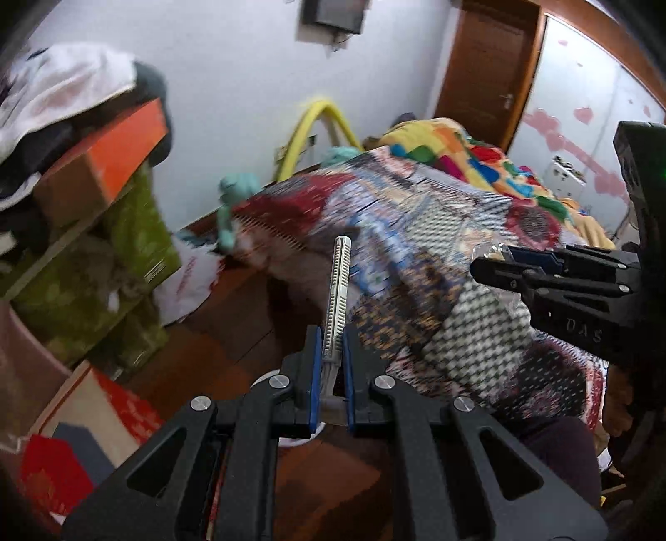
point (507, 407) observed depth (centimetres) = 37.3
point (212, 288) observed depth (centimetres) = 91.7
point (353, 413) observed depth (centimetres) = 6.9
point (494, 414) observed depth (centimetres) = 38.1
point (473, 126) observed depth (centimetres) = 229.5
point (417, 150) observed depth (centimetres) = 84.9
